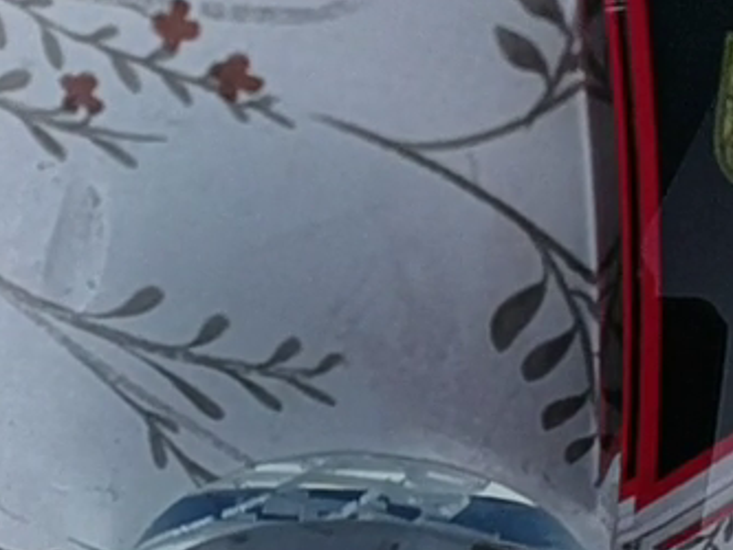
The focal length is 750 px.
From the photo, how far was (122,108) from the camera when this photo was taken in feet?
0.193

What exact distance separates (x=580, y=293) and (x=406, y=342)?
0.016m

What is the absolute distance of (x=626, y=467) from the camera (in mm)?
66

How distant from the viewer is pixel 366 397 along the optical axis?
70 mm

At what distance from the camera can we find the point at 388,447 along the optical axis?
72 millimetres

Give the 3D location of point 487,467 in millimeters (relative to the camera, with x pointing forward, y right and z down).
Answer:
(73, 12, 19)

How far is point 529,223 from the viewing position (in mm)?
62

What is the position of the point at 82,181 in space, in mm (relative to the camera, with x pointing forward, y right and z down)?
(61, -24, -8)

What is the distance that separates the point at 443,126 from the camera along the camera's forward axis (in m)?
0.059

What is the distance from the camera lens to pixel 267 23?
0.184ft

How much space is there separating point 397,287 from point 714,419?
0.104 ft

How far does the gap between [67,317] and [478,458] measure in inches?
1.66

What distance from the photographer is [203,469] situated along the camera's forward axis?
0.074 meters

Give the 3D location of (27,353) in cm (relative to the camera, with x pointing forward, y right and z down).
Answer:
(6.8, -3.3, 0.7)

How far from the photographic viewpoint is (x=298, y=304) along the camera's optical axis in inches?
2.59

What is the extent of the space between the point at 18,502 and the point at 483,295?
2.22 inches

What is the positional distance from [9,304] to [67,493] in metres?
0.023
